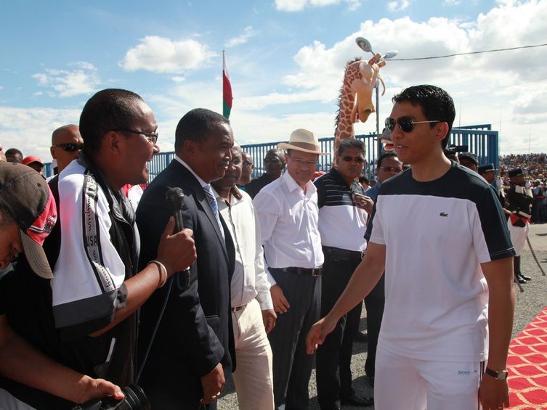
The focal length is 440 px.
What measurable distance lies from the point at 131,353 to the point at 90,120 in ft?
3.14

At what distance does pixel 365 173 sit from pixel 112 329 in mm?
9256

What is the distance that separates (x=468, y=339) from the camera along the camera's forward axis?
2.10 metres

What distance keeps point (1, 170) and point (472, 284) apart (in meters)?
2.06

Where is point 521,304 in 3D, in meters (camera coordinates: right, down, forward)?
(4.03, 1.62, 7.25)

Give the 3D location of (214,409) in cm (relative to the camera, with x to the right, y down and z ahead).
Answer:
(-31, 106, 227)

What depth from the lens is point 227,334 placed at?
2246mm

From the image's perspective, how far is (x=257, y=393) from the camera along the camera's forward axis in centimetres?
276

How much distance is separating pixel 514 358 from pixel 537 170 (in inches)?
1241

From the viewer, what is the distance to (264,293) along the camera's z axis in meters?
3.17

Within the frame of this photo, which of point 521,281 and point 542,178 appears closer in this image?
point 521,281

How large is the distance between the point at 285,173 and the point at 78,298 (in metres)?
2.72

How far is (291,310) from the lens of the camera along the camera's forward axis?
11.8ft

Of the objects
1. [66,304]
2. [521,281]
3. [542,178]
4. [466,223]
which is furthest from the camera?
[542,178]

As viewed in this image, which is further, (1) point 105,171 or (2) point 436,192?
(2) point 436,192

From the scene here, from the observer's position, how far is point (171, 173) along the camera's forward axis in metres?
2.28

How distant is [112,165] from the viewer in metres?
1.78

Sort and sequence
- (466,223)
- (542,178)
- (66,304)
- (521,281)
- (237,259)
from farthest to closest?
(542,178), (521,281), (237,259), (466,223), (66,304)

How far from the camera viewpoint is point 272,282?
3.62 meters

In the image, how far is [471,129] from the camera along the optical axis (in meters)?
10.5

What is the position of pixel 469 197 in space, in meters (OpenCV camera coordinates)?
(0.93, -0.03, 2.12)

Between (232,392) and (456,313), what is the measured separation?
2724mm
